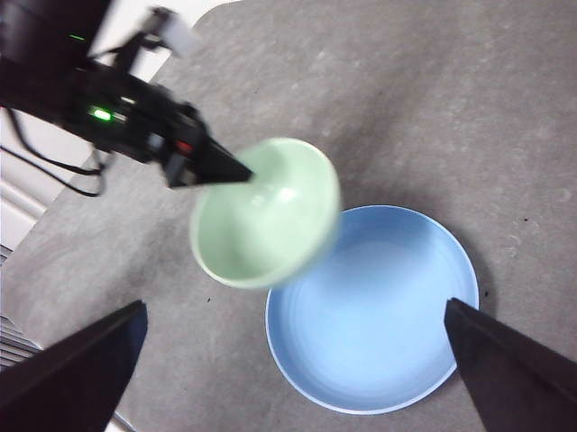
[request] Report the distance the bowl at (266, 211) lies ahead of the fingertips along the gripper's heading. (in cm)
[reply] approximately 27.5 cm
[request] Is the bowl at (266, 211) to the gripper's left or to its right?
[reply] left
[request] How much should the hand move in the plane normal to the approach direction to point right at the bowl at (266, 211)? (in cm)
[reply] left: 3.0 cm, down: 7.2 cm
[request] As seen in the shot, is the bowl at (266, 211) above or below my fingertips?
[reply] above
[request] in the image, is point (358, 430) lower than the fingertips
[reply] yes
